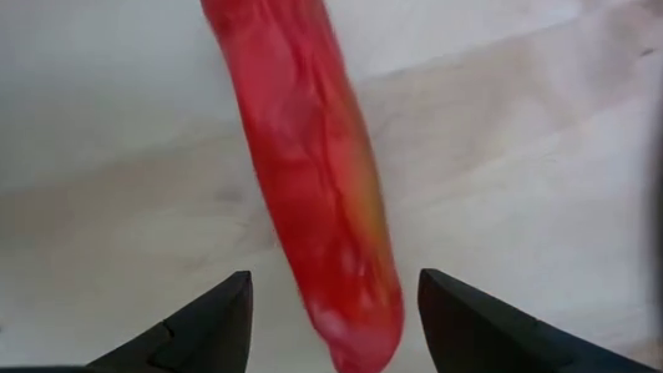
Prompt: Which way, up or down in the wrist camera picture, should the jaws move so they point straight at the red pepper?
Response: up

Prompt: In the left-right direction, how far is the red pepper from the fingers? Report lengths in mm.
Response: 6 millimetres to the left

